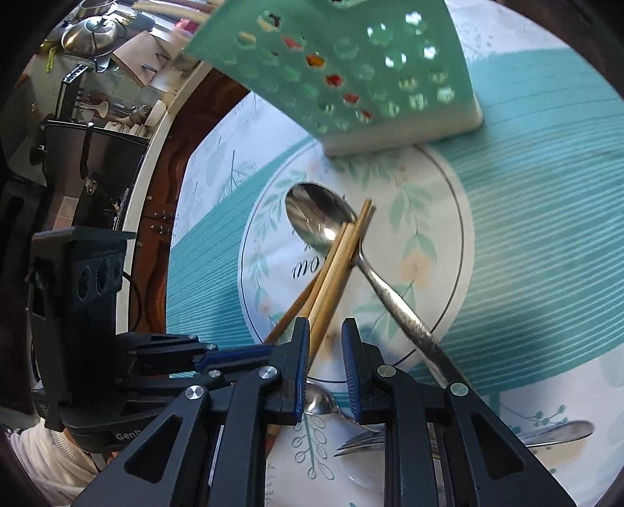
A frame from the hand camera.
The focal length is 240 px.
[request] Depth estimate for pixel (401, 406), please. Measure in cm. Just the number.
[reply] 6.1
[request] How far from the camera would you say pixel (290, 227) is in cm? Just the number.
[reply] 27.3
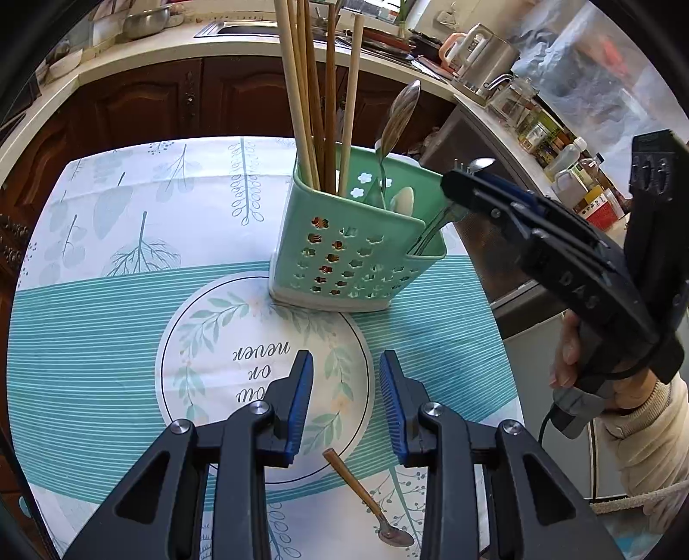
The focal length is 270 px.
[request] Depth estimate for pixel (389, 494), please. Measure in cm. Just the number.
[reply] 20.9
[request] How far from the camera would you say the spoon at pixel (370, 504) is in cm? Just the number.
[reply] 19.5
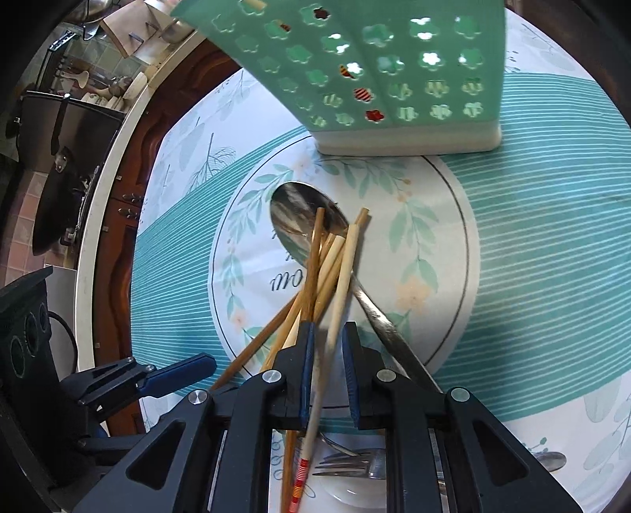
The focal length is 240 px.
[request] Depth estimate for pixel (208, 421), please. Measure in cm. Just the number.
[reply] 6.2
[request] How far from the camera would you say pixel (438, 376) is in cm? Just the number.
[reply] 15.1
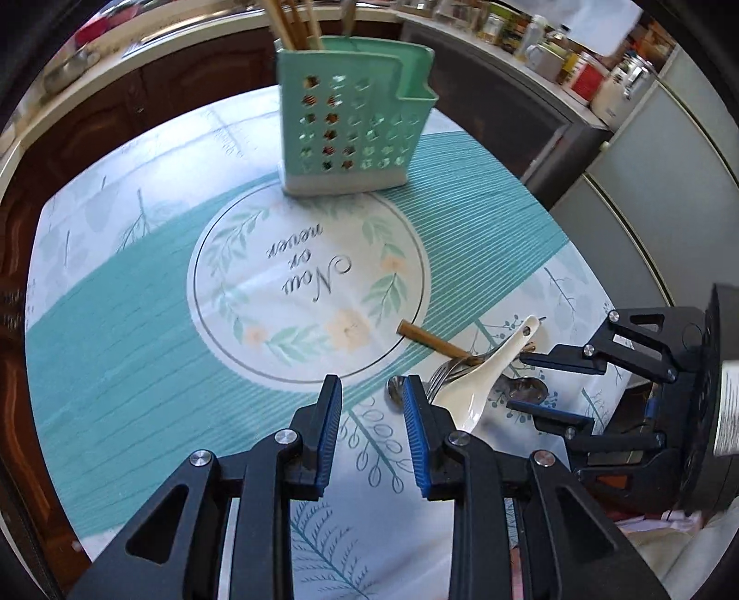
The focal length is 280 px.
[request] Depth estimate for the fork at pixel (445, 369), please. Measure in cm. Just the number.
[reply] 21.6
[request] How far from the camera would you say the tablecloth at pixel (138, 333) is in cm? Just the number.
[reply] 18.6
